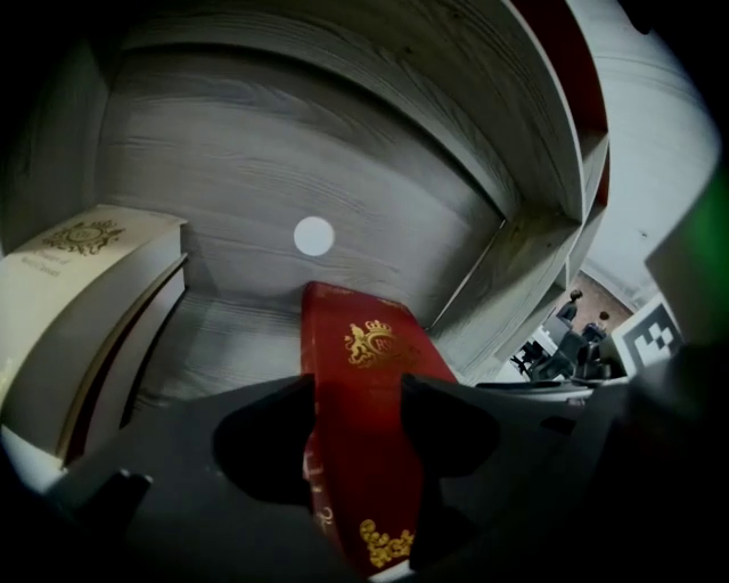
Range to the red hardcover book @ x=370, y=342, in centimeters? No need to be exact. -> 18 centimeters
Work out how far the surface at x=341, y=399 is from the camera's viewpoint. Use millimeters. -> 122 millimeters
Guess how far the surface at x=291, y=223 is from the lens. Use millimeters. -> 175 millimeters
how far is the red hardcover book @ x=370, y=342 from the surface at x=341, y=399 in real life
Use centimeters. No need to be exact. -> 7 centimeters
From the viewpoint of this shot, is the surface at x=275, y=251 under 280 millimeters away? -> yes
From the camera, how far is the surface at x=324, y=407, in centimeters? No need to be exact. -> 11 centimeters
